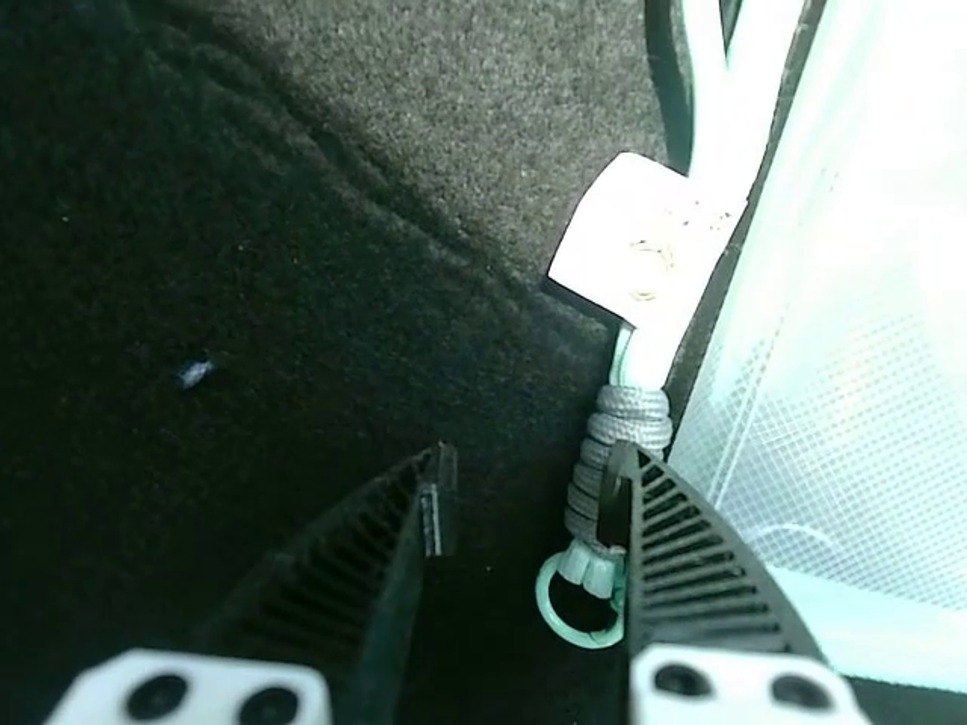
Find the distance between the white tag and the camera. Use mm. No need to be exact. The camera sees the white tag at a depth of 141 mm.
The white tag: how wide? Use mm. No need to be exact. The white tag is roughly 31 mm across.
